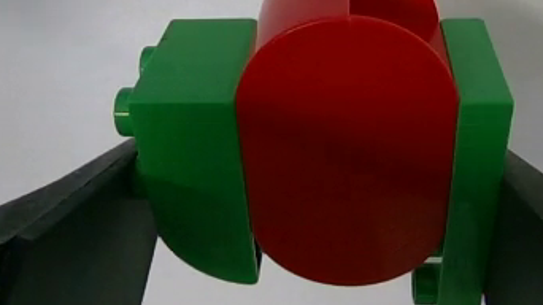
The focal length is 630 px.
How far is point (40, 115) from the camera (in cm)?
25.5
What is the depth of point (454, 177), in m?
0.11
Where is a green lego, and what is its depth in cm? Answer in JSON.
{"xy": [178, 116], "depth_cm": 10.8}
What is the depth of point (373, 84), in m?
0.10
